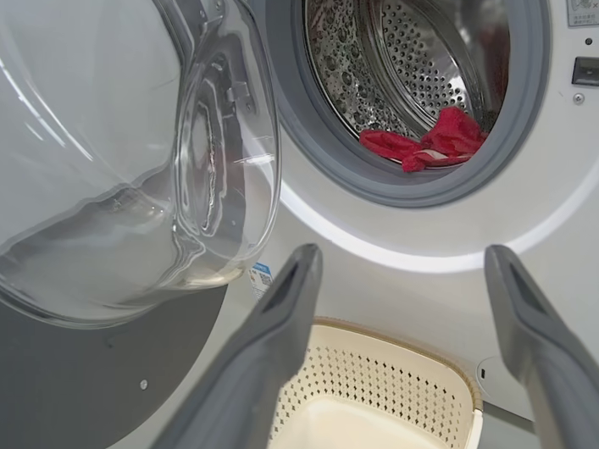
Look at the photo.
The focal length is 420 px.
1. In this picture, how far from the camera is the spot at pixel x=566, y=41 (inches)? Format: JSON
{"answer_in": 10.5}
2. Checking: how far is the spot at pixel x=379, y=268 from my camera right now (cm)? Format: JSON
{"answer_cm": 49.6}
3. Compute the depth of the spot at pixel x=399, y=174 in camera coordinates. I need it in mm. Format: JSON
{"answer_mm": 481}
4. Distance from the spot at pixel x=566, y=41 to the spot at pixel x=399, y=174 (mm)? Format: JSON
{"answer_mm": 239}
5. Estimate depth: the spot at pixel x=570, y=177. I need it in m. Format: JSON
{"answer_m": 0.310}
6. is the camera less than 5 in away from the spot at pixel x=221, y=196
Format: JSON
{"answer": false}
